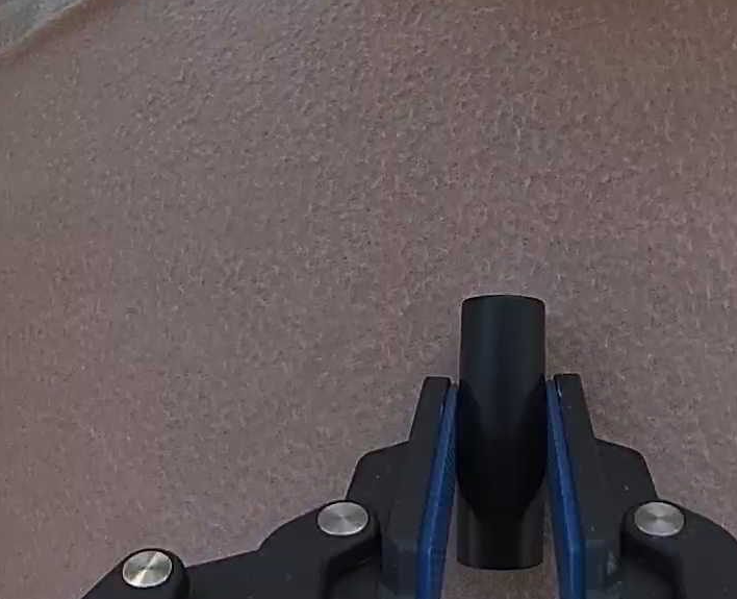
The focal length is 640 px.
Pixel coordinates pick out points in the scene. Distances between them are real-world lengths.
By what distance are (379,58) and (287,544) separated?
0.12 m

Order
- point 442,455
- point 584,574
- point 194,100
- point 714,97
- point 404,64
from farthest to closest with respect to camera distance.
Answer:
point 194,100 → point 404,64 → point 714,97 → point 442,455 → point 584,574

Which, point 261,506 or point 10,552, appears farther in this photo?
point 10,552

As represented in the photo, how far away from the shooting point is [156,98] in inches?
7.23

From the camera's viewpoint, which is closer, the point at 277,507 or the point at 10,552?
the point at 277,507

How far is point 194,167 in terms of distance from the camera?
0.17 m

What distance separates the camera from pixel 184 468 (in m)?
0.15

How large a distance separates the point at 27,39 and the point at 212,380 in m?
0.17

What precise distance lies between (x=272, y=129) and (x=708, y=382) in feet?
0.40

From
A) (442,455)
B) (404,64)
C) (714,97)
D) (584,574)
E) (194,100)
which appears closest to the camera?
(584,574)

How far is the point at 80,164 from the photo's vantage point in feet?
0.62

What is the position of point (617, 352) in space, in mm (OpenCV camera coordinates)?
(51, 12, 125)

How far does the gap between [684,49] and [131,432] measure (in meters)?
0.17

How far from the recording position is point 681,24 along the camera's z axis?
0.13m

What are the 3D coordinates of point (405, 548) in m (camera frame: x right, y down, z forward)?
(0.004, 0.031, 0.076)

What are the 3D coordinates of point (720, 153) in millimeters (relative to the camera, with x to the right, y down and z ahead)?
(77, -32, 124)

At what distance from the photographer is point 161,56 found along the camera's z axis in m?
0.19

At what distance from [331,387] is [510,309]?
4.8 centimetres

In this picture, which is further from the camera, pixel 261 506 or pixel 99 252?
pixel 99 252

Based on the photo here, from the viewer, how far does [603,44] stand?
139mm

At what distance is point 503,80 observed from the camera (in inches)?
5.73

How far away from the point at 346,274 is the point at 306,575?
0.09 metres

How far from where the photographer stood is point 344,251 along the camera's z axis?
0.15 meters
